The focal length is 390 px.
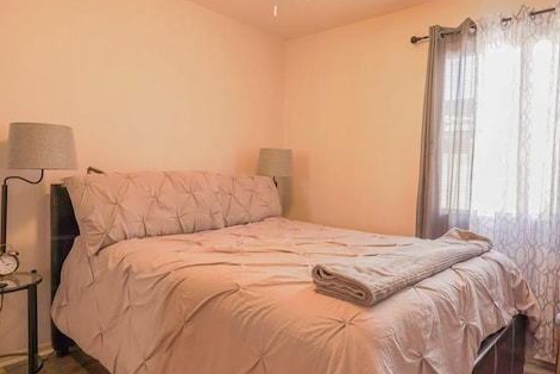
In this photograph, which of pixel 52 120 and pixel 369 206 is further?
pixel 369 206

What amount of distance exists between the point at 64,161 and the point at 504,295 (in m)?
2.41

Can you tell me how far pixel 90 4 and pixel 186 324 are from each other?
230cm

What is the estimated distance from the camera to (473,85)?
2813 millimetres

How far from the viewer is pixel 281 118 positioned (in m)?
4.22

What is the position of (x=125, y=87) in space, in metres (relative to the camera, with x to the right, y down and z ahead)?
(-1.11, -0.71, 2.93)

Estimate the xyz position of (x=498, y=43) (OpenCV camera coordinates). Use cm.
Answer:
(152, -99, 271)

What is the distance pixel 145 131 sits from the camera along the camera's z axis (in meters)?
3.05

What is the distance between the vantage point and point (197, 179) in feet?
9.31

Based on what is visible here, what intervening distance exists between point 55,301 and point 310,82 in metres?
2.87

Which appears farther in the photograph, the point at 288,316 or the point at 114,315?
the point at 114,315

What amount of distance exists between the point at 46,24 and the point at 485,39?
9.49 ft

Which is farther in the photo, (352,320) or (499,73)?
(499,73)

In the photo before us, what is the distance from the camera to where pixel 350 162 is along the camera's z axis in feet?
11.9

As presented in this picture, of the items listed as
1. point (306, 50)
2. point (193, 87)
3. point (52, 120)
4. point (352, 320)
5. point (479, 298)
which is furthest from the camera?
point (306, 50)

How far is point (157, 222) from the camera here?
243 centimetres

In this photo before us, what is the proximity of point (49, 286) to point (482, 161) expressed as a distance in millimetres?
3046

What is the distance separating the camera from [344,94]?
3.69 meters

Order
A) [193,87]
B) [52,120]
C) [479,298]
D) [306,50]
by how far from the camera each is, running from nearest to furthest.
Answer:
[479,298] → [52,120] → [193,87] → [306,50]

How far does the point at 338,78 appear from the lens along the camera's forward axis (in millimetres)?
3741

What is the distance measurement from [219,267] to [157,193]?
104 cm

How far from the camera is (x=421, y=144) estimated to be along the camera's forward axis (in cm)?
306

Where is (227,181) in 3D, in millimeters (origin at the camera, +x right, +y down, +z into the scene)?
(-404, -37, 3090)
